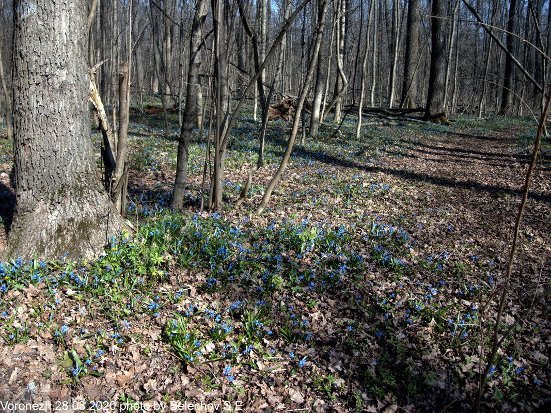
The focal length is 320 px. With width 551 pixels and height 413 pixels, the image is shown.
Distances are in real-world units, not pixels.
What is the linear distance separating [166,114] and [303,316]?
9.66 metres

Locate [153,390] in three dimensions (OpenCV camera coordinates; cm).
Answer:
(-98, 148, 258)

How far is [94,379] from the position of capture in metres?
2.55

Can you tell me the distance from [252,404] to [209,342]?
0.70m

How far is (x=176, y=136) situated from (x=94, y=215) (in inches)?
315

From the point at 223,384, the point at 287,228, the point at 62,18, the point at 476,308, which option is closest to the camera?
the point at 223,384

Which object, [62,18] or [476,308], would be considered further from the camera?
[476,308]

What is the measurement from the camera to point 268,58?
4844 mm

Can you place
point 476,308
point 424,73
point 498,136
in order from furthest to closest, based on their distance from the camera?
point 424,73, point 498,136, point 476,308

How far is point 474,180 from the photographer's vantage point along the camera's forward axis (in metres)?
8.60

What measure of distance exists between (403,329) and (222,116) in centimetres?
422

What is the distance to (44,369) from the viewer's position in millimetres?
2525

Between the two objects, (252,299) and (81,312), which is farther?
(252,299)

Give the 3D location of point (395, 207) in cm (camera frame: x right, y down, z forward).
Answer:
(252, 3, 669)

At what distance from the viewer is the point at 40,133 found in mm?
3254

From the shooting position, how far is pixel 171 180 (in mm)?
6824

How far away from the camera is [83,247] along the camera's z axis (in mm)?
3578

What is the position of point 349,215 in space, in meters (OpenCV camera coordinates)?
(1.41, 0.16, 6.07)

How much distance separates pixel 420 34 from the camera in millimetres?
23641

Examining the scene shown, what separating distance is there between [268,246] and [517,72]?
38872mm

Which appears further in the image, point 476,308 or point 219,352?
point 476,308

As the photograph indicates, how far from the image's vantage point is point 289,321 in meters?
3.46

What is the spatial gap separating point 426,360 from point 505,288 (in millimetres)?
1577
